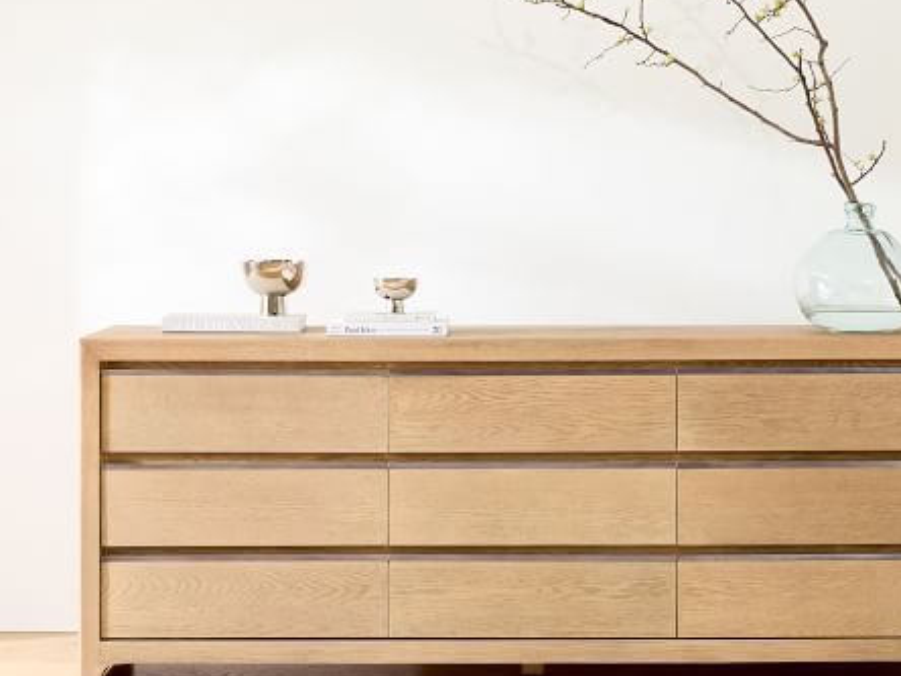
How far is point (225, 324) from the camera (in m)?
4.109
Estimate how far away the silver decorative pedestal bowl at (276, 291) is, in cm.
421.9
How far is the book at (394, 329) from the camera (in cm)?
403.5
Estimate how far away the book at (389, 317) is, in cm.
405.5
